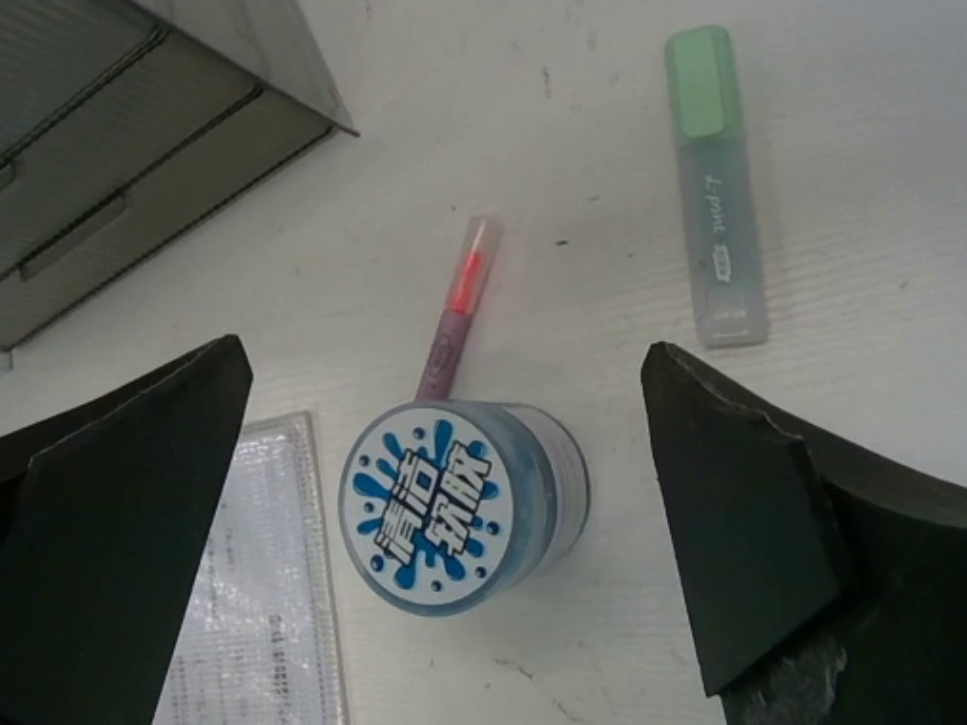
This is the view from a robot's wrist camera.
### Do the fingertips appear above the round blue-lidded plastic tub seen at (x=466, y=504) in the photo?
yes

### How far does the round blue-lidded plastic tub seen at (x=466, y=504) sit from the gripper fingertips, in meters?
0.088 meters

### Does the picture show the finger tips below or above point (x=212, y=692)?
above

